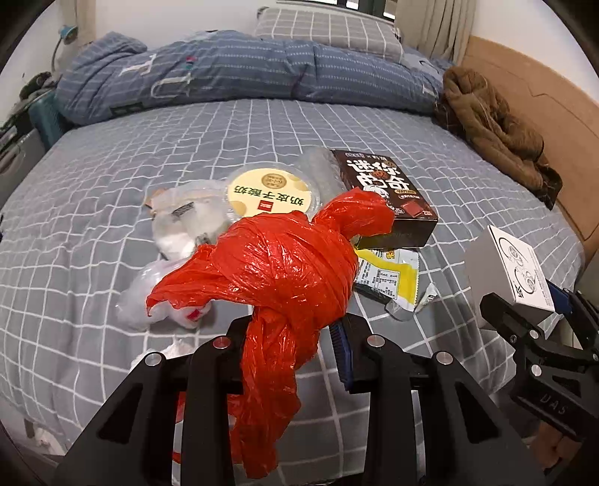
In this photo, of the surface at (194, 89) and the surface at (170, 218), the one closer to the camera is the surface at (170, 218).
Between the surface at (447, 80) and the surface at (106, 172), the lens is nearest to the surface at (106, 172).
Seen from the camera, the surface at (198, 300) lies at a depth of 7.5 centimetres.
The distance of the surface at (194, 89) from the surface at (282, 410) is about 80.7 centimetres.
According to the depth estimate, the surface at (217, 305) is 19.1 centimetres from the camera.
